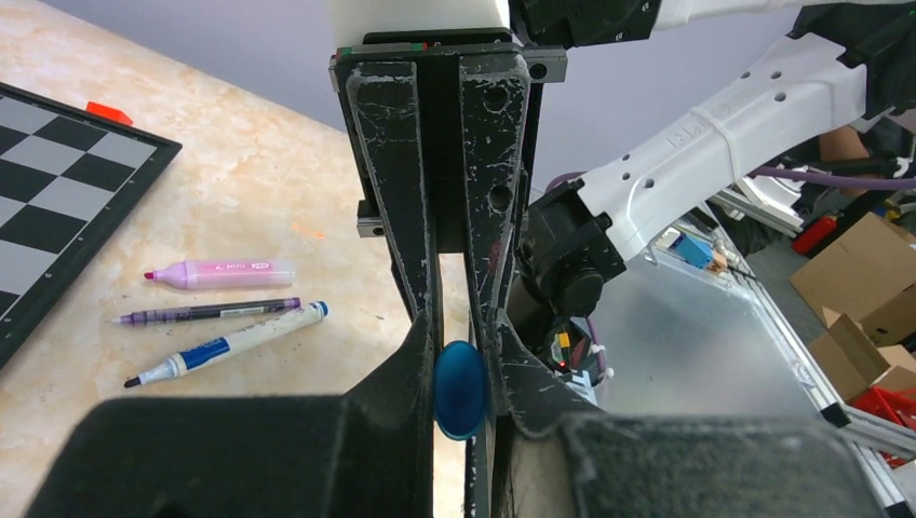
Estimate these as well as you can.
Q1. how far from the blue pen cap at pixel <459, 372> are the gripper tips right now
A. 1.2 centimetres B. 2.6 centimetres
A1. B.

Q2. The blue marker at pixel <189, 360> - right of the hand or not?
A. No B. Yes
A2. A.

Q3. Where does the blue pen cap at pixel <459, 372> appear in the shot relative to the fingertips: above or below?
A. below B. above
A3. A.

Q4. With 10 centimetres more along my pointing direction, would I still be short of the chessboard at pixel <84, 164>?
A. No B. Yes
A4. B.

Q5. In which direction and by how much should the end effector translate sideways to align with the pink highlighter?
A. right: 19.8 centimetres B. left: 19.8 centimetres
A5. B.

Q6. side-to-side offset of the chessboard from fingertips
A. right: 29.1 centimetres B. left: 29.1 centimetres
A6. B.

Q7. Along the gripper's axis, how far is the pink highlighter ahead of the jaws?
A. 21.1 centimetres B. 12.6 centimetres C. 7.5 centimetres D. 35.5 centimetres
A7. B.

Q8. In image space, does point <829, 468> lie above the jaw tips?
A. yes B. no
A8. B.

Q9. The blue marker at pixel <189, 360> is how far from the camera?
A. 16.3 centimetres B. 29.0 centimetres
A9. B.

